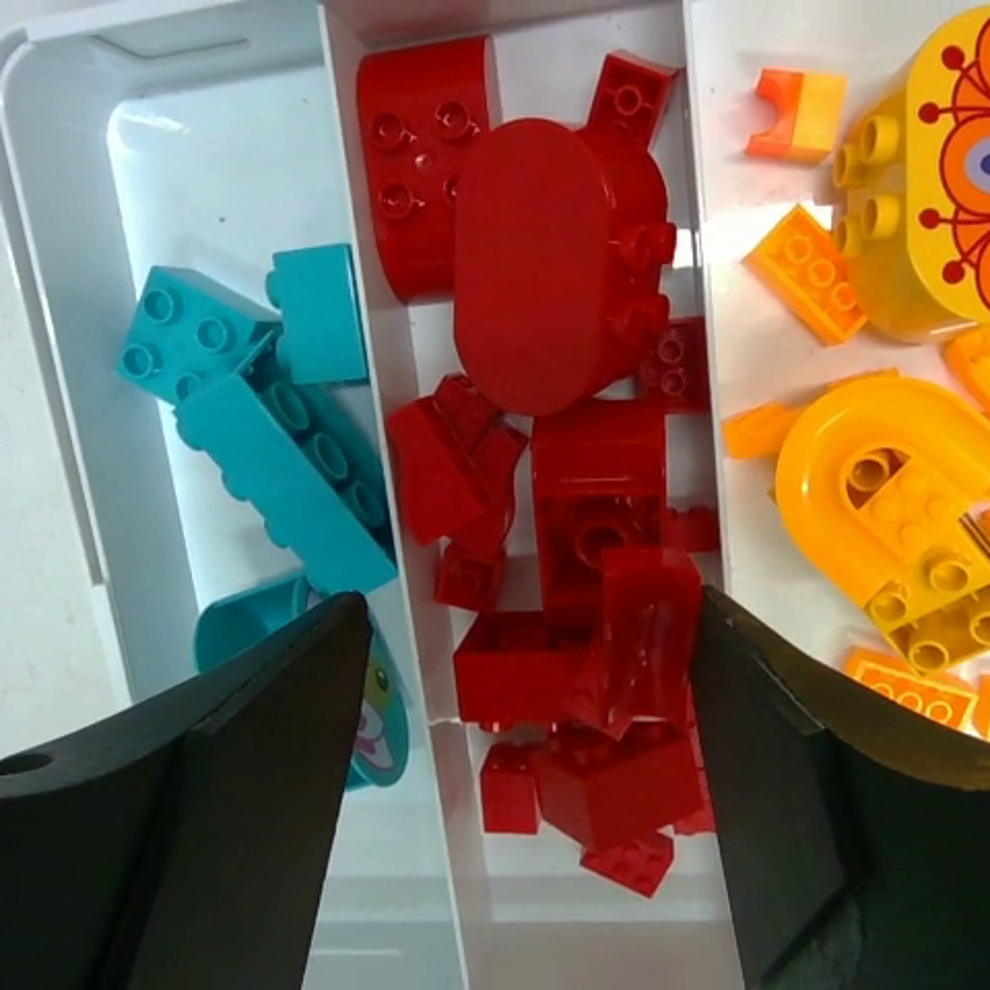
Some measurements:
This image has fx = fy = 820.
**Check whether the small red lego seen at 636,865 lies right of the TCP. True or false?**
True.

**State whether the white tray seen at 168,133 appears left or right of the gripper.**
Pretty sure it's left.

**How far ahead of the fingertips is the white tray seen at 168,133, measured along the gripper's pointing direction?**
About 0.136 meters, forward only.

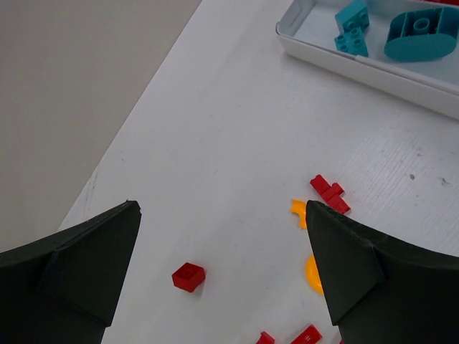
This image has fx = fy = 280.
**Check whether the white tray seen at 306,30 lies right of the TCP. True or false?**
True.

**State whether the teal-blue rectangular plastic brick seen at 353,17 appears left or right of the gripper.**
Pretty sure it's right.

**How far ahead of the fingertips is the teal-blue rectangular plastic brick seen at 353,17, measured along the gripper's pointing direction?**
About 0.273 meters, forward only.

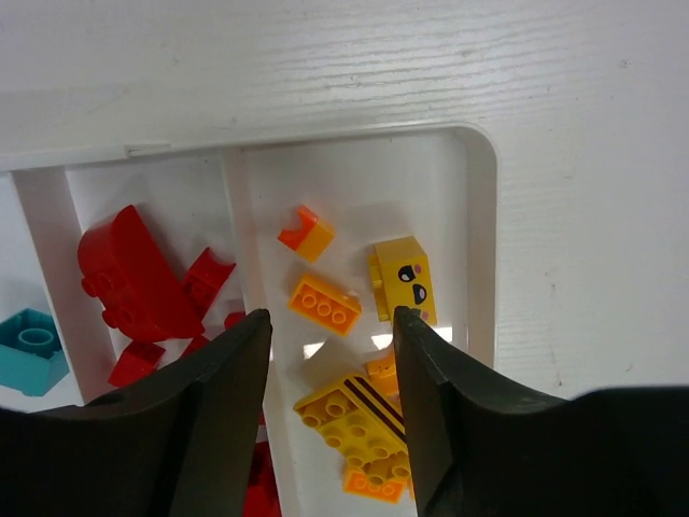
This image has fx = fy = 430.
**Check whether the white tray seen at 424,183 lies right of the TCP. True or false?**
True.

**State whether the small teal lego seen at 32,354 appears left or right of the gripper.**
Pretty sure it's left.

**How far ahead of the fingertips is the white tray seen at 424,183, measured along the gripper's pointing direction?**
About 0.072 meters, forward only.

